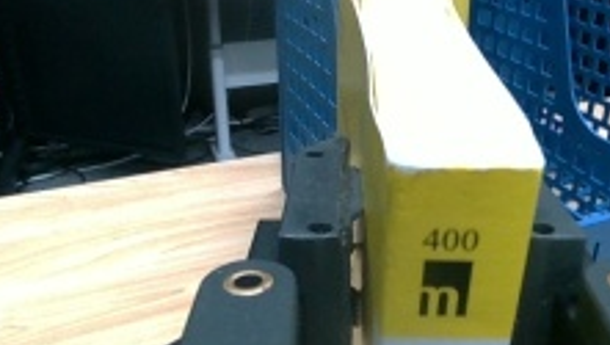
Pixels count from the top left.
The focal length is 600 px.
[request] How distant is pixel [263, 144] from pixel [53, 62] (m)? Roughly is fine. Use a full sentence.
[reply] Pixel [53, 62] and pixel [263, 144] sit about 0.72 m from each other.
[request] Which one's nearer, pixel [78, 191] or pixel [448, 269]? Use a full sentence.
[reply] Between pixel [78, 191] and pixel [448, 269], the one more in the foreground is pixel [448, 269].
[request] Let me know the depth of pixel [53, 62]. (in m) Roughly is fine. Use a full sentence.
[reply] The distance between the lens and pixel [53, 62] is 1.85 m.
[request] What's the distance to pixel [266, 125] from the camera position (m)? Roughly is fine. Use a full sentence.
[reply] Pixel [266, 125] has a depth from the camera of 2.27 m.
[request] Which lies at the greater depth: pixel [180, 194] or pixel [263, 144]? Use a full sentence.
[reply] Seen from the camera, of pixel [180, 194] and pixel [263, 144] the further one is pixel [263, 144].
[request] What's the distance from my viewpoint to pixel [594, 56] (m)? Roughly is fine. Use a full sentence.
[reply] Pixel [594, 56] has a depth from the camera of 0.47 m.
